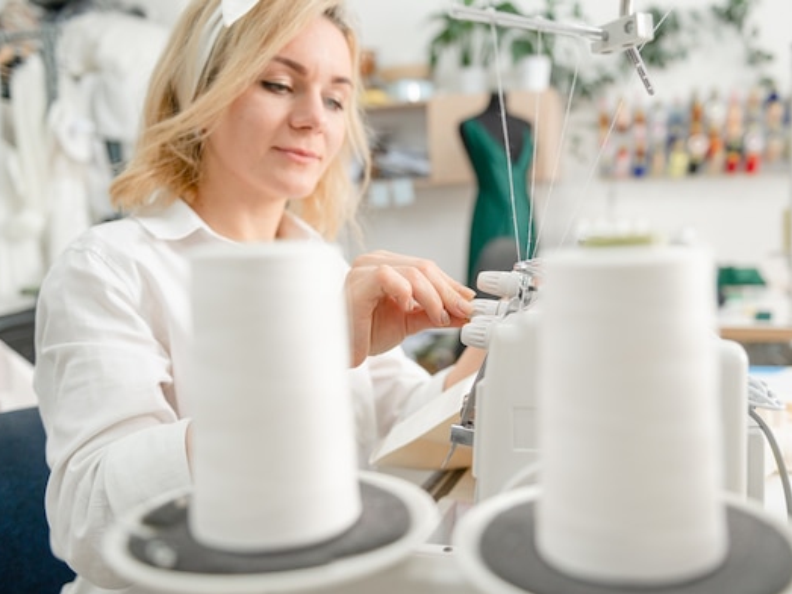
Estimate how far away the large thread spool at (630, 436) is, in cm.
34.5
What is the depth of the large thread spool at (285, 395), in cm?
37.6
